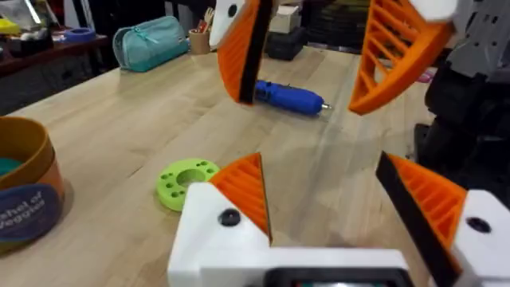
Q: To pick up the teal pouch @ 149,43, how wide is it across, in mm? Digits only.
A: 114
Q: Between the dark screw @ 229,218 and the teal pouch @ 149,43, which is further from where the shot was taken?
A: teal pouch
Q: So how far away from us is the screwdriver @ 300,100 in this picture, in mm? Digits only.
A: 567
